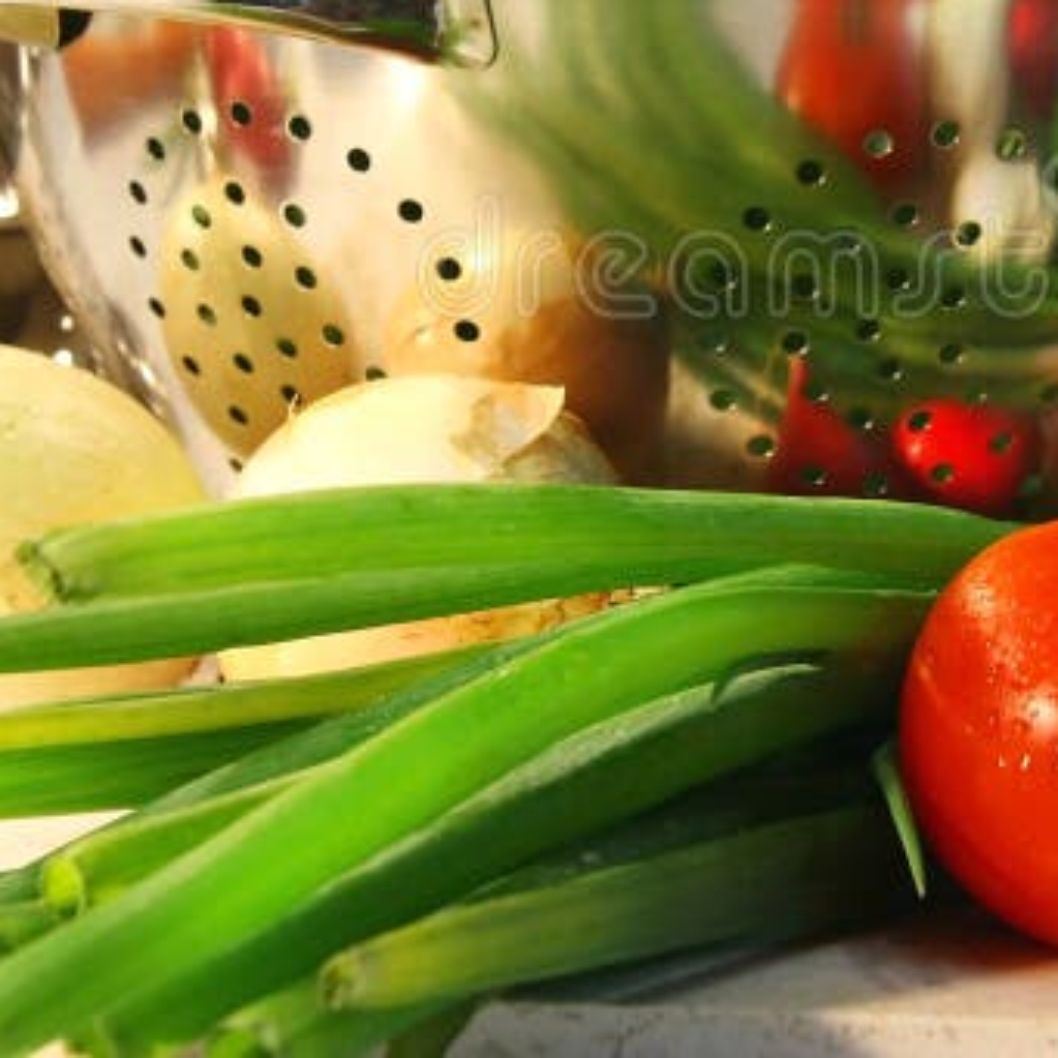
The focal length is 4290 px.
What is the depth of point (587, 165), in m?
0.687
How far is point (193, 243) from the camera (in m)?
0.719
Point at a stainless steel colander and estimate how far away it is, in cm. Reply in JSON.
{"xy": [677, 162], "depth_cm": 68.7}
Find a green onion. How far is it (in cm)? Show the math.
Position in the image: (510, 538)
Edges: (26, 556), (1003, 529)
Span in the image = sqrt((1003 - 26)**2 + (556 - 529)**2) = 977 px
Real span ~ 14.1 cm
Distance from the camera = focal length * real span / span in the image = 4290 * 14.1 / 977 = 61.9 cm
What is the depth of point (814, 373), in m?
0.705
